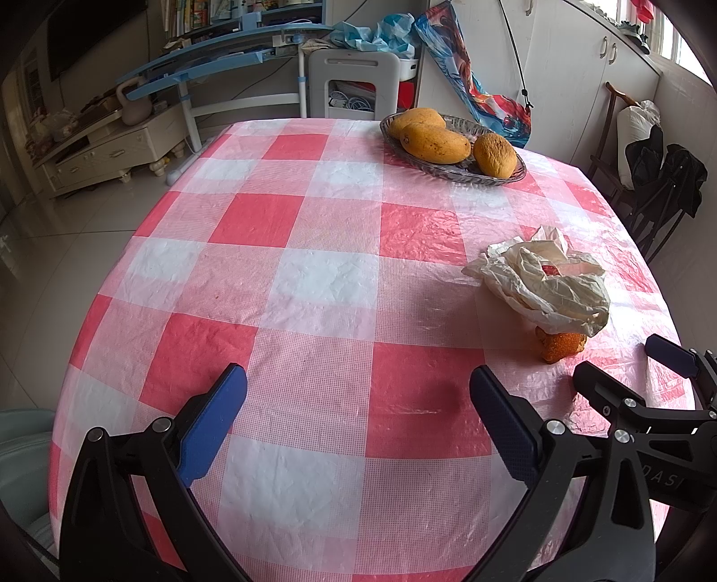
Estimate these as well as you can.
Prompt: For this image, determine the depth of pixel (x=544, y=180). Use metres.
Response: 0.241 meters.

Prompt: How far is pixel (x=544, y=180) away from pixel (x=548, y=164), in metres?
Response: 0.065 meters.

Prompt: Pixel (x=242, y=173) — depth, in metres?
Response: 0.209 meters.

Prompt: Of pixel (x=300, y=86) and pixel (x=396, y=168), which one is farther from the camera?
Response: Pixel (x=300, y=86).

